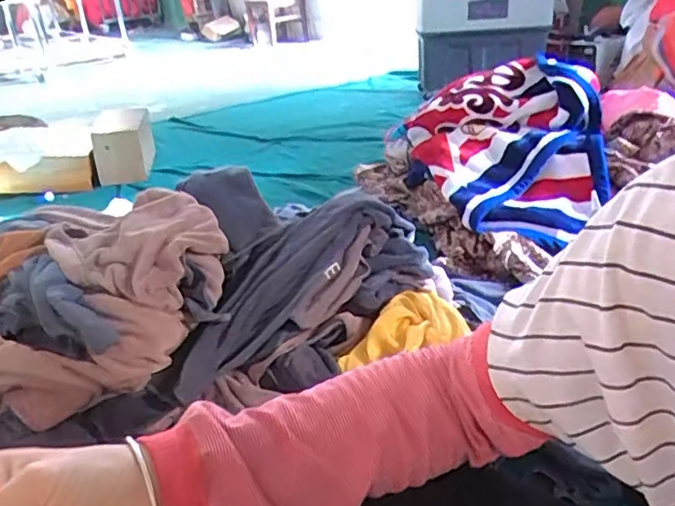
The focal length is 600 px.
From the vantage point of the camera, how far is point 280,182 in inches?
80.25

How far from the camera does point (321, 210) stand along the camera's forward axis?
2.654 ft

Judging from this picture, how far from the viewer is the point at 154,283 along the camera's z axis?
0.621 metres

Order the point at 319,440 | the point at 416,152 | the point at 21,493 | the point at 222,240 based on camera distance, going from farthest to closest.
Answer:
the point at 416,152 → the point at 222,240 → the point at 319,440 → the point at 21,493

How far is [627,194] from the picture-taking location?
0.278m

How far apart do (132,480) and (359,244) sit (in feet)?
1.681

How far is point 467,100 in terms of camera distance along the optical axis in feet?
5.465

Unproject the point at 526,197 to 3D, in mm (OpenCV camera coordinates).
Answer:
(468, -138, 1496)

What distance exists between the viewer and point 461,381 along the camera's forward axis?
1.242ft

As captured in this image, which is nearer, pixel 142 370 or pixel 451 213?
pixel 142 370

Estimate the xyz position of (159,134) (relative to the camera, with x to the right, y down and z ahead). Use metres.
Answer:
(-0.788, -0.526, 2.675)

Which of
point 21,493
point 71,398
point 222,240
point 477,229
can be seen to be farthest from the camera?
point 477,229

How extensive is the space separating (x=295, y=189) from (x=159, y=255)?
143.3 centimetres

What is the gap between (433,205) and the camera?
5.405ft

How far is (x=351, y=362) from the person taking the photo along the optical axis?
691mm

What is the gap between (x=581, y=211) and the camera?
4.739ft

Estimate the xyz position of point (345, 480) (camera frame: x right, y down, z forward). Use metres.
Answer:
(0.005, 0.134, 0.355)

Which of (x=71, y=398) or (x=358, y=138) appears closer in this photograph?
(x=71, y=398)

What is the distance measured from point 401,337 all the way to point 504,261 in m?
0.671

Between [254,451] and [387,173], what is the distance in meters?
1.590

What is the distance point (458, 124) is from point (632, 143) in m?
0.440

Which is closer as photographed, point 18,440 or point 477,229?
point 18,440

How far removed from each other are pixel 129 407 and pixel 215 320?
129 mm
